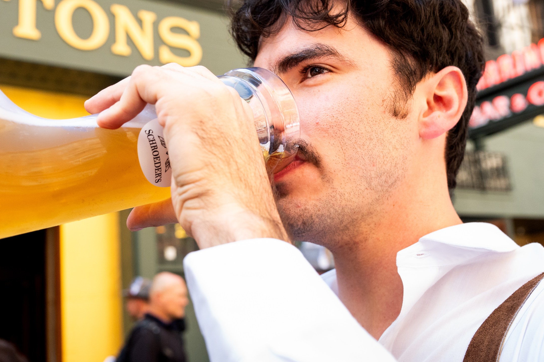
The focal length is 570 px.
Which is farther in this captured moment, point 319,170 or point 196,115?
point 319,170

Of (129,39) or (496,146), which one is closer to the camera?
(129,39)

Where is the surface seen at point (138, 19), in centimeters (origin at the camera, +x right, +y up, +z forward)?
(-135, 164, 571)

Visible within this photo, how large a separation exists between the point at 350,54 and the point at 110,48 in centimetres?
474

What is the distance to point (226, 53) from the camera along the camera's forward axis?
20.3 ft

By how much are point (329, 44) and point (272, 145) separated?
0.26 meters

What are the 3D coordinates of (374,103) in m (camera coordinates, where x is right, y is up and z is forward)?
(0.20, 0.15, 1.13)

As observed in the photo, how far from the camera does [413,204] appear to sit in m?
1.25

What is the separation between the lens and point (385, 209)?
1179 mm

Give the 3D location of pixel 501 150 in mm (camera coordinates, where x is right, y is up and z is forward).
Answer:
(3376, 449, 8582)

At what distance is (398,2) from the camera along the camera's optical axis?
4.13ft

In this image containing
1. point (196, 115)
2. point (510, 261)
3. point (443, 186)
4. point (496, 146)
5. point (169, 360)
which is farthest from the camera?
point (496, 146)

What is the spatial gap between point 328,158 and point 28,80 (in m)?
4.97

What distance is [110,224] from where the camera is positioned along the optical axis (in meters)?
5.64

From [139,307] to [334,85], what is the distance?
413 cm

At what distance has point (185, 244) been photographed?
5910 millimetres

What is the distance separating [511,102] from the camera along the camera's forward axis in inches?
272

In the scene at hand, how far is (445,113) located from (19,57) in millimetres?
4546

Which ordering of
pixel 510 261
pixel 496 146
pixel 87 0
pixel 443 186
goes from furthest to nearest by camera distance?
pixel 496 146, pixel 87 0, pixel 443 186, pixel 510 261

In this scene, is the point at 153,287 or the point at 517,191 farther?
the point at 517,191

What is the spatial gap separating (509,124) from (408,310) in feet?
21.6

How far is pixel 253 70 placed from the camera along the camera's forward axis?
1.18m

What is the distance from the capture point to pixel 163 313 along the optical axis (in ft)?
14.1
